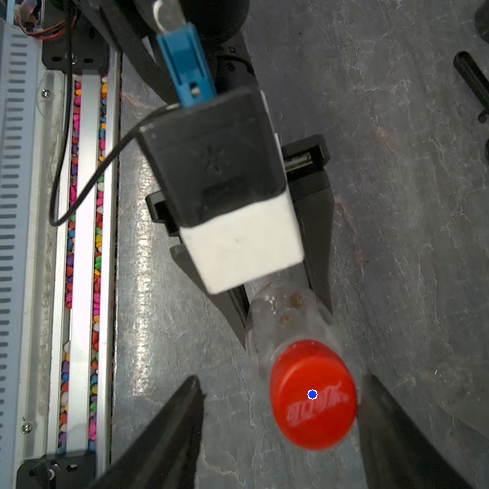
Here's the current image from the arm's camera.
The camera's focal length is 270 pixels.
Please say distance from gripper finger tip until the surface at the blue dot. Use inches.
0.5
